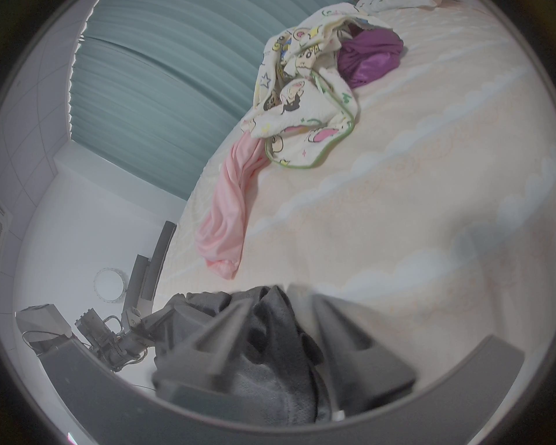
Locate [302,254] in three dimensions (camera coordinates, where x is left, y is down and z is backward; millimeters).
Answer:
(-18, 23, -108)

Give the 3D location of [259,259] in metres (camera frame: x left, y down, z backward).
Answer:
(0.018, 0.036, -0.144)

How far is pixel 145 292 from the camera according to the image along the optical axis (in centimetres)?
146.7

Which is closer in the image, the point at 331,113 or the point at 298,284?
the point at 298,284

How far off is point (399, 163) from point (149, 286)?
8.110ft

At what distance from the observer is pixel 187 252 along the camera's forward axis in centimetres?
39.3

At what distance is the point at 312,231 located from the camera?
0.11 m

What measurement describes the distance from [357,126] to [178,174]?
2.37 meters

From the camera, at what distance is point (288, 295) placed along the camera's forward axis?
0.09 metres

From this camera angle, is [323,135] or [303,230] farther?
[323,135]

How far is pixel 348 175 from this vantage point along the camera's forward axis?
4.09 inches

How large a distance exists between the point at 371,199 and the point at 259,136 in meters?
0.16

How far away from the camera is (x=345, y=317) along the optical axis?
6.0 cm

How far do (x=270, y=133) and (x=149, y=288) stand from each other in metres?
2.38

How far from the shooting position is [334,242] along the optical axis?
3.64 inches

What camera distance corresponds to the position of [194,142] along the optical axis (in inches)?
58.33

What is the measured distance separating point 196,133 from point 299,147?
1779mm

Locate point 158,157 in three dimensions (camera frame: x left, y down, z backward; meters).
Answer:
(1.584, -0.859, -1.577)

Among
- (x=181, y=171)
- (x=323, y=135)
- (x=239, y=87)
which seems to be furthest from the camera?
(x=181, y=171)

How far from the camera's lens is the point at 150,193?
1893mm

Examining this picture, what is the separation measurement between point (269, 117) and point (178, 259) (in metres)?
0.52

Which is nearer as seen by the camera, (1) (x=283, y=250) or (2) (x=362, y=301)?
(2) (x=362, y=301)

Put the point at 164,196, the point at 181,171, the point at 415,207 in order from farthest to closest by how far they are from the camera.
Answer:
the point at 164,196
the point at 181,171
the point at 415,207
